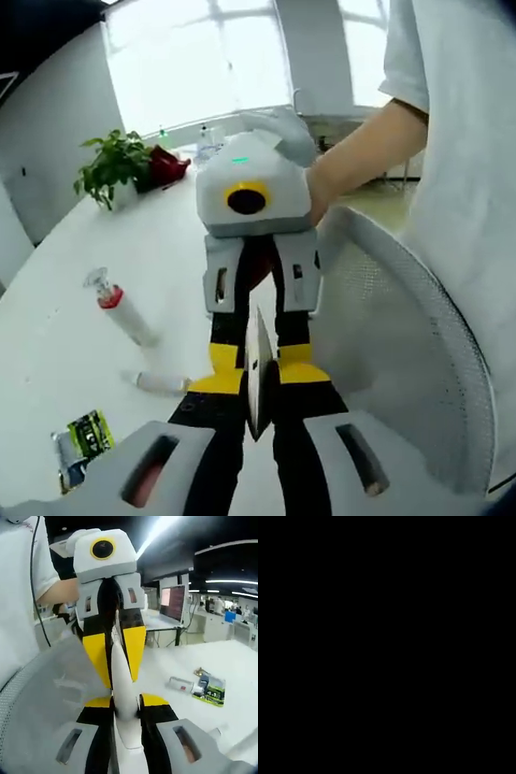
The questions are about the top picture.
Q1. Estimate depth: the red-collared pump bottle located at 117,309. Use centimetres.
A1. 27.8 centimetres

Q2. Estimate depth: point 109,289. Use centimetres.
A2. 27.1 centimetres

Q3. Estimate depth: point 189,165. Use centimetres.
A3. 112.8 centimetres

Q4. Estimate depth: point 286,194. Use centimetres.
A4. 13.6 centimetres

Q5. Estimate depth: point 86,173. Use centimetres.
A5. 70.3 centimetres

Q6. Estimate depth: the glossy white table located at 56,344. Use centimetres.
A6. 34.9 centimetres

